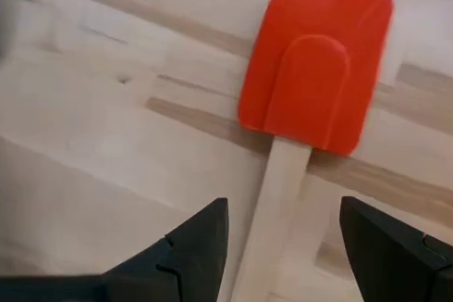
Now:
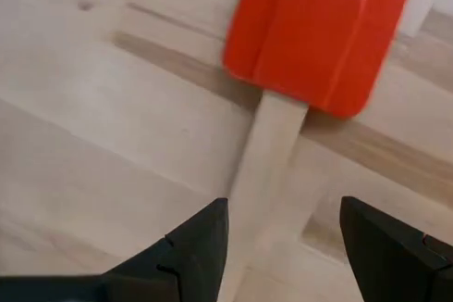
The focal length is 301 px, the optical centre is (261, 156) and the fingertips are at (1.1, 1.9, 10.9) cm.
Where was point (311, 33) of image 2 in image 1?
[308, 88]
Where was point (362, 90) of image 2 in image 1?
[355, 130]
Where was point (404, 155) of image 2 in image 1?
[396, 182]
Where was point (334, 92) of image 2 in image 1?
[331, 133]
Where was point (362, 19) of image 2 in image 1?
[348, 75]
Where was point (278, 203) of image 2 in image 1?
[292, 233]
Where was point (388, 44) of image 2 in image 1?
[371, 92]
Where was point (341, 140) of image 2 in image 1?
[342, 174]
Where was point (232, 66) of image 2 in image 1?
[245, 118]
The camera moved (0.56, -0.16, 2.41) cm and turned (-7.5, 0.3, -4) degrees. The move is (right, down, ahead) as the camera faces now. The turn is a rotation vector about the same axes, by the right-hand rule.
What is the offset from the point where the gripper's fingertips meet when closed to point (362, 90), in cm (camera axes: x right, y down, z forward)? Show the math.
In image 1: (355, 130)
Lens distortion: small
Without the rotation = (355, 130) rotated by (7.5, -0.3, 4) degrees = (358, 96)
Parallax in y = 96 - 90 = 6 px, too small to triangulate
Depth ≈ 12.1 cm
Right of the camera = (x - centre x) * depth / focal length = (362 - 261) * 12.1 / 301 = 4.1 cm
Down from the camera = (y - centre y) * depth / focal length = (90 - 156) * 12.1 / 301 = -2.7 cm
Offset = (right, down, depth) - fingertips = (4.1, -2.7, 12.1) - (1.1, 1.9, 10.9) = (3.0, -4.6, 1.2) cm
Would closing now pinch that exact spot? no
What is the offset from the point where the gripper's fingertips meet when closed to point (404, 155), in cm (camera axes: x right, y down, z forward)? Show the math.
In image 1: (396, 182)
Lens distortion: small
Without the rotation = (396, 182) rotated by (7.5, -0.3, 4) degrees = (393, 152)
Parallax in x = 393 - 404 = -11 px
Pixels from centre = 393 - 261 = 132 px
Depth = (focal length * move right - pixels from centre * move ahead) / parallax = (301 * 0.56 - 132 * 2.41) / (-11) = (168.56 - 318.12) / (-11) = -149.56 / (-11) = 13.6 cm
Right of the camera = (x - centre x) * depth / focal length = (404 - 261) * 13.6 / 301 = 6.5 cm
Down from the camera = (y - centre y) * depth / focal length = (155 - 156) * 13.6 / 301 = 0.0 cm
Offset = (right, down, depth) - fingertips = (6.5, 0.0, 13.6) - (1.1, 1.9, 10.9) = (5.4, -1.9, 2.7) cm
Would closing now pinch that exact spot? no
